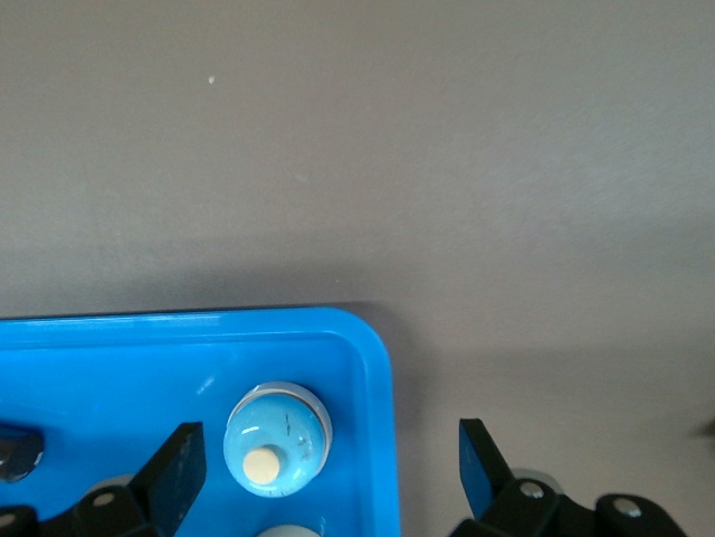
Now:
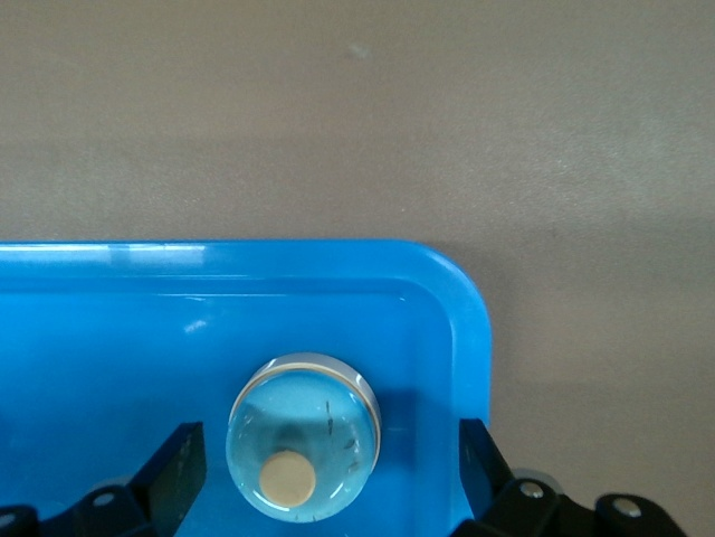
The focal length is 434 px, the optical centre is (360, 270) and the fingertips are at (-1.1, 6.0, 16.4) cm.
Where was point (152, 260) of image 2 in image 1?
[168, 325]
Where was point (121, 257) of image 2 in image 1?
[149, 326]
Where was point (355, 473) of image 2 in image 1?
[308, 461]
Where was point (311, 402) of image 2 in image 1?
[276, 415]
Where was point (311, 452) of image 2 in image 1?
[276, 448]
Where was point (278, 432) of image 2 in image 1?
[255, 436]
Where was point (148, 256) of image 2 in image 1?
[166, 323]
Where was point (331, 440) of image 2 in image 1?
[289, 439]
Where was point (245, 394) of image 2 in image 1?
[236, 411]
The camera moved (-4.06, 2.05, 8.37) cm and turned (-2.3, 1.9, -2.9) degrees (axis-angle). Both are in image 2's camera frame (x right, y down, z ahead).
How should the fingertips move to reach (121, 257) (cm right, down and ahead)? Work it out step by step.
In image 1: (149, 326)
Lens distortion: small
With the camera's turn undone = (149, 326) rotated by (2.3, -1.9, 2.9) degrees = (130, 298)
Parallax in y = 298 − 257 = 41 px
Pixels from centre = 298 − 270 = 28 px
Depth = (focal length × move down − pixels from centre × move ahead) ÷ parallax = (434 × 2.05 − 28 × 8.37) ÷ 41 = (889.7 − 234.36) ÷ 41 = 655.34 ÷ 41 = 16.0 cm
Right of the camera = (x − centre x) × depth ÷ focal length = (121 − 360) × 16.0 ÷ 434 = -8.8 cm
Down from the camera = (y − centre y) × depth ÷ focal length = (257 − 270) × 16.0 ÷ 434 = -0.5 cm
From the fingertips = (right, down, depth) − fingertips = (-8.8, -0.5, 16.0) − (-1.1, 6.0, 16.4) = (-7.7, -6.5, -0.4) cm
Is that point where the fingertips would close? no
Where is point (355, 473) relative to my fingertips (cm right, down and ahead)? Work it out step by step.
In image 1: (308, 461)
Lens distortion: small
With the camera's turn undone = (308, 461) rotated by (2.3, -1.9, 2.9) degrees = (285, 438)
Parallax in x = 285 − 355 = -70 px
Pixels from centre = 285 − 360 = -75 px
Depth = (focal length × move right − pixels from centre × move ahead) ÷ parallax = (434 × (-4.06) − (-75) × 8.37) ÷ (-70) = (-1762.04 − (-627.75)) ÷ (-70) = -1134.29 ÷ (-70) = 16.2 cm
Right of the camera = (x − centre x) × depth ÷ focal length = (355 − 360) × 16.2 ÷ 434 = -0.2 cm
Down from the camera = (y − centre y) × depth ÷ focal length = (473 − 270) × 16.2 ÷ 434 = 7.6 cm
From the fingertips = (right, down, depth) − fingertips = (-0.2, 7.6, 16.2) − (-1.1, 6.0, 16.4) = (0.9, 1.6, -0.2) cm
Is that point where the fingertips would close? maybe
